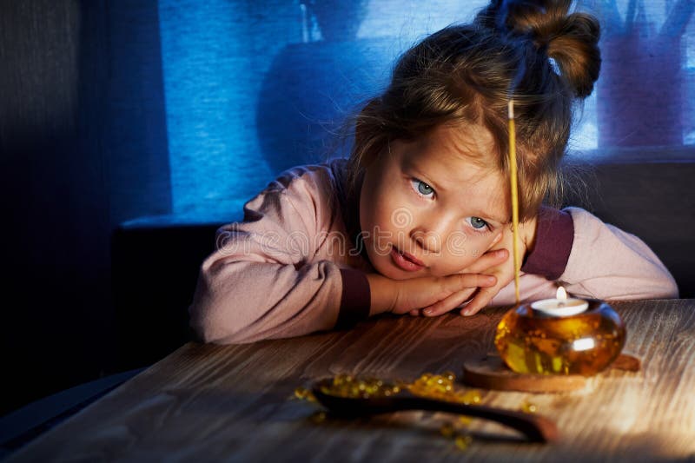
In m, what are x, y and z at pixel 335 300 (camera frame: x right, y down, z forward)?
(-0.02, 0.09, 1.11)

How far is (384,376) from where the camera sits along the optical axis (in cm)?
87

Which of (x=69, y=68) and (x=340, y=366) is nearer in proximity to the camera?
(x=340, y=366)

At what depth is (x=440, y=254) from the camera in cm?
118

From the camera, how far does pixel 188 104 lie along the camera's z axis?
6.43 ft

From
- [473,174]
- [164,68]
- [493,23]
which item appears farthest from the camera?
[164,68]

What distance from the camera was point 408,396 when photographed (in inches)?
28.0

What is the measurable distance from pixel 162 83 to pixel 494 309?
3.60 ft

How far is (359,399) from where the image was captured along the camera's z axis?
0.71 metres

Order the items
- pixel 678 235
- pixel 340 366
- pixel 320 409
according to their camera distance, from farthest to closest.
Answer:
1. pixel 678 235
2. pixel 340 366
3. pixel 320 409

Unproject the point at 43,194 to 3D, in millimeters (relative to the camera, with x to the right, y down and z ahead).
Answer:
(-668, -82, 1787)

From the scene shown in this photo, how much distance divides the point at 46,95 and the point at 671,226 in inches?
53.4

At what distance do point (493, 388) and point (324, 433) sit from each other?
0.66 feet

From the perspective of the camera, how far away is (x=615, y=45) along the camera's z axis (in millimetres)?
1769

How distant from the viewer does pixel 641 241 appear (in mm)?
1575

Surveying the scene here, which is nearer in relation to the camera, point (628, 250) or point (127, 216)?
point (628, 250)

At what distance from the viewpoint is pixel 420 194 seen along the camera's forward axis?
3.83 ft

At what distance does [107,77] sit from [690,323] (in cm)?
143

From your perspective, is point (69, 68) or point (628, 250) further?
point (69, 68)

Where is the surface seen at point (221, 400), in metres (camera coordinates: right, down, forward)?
(-0.12, 0.17, 0.80)

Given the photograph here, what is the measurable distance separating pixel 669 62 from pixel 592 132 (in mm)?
213

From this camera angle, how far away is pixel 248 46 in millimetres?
1925

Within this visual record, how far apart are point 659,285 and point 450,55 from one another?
1.78 feet
